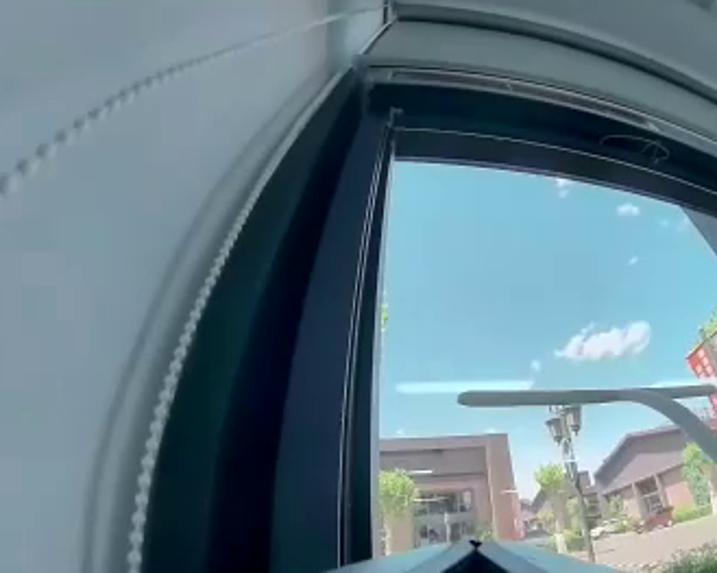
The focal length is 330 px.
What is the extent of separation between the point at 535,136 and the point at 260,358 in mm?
426

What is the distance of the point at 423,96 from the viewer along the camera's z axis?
41.3cm

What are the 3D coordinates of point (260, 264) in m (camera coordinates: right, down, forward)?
(-0.050, -0.012, 0.180)

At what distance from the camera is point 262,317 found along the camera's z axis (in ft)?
0.541

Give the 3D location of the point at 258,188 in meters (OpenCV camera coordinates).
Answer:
(-0.062, -0.060, 0.217)

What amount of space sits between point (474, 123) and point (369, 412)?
0.392 meters

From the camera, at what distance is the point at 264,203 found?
0.695ft

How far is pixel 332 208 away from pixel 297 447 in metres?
0.174

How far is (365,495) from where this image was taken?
13.1cm

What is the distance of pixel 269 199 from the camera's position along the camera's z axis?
0.216 metres

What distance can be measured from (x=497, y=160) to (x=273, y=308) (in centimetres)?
40.1

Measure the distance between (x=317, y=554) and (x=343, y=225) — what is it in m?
0.195

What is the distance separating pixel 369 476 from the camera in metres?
0.139

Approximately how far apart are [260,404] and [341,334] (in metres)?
0.053

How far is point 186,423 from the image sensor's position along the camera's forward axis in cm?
11.7

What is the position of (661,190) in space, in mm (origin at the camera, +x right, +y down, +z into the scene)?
(456, -193, 398)

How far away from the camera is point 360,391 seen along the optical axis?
166mm

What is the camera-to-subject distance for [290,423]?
0.142 meters
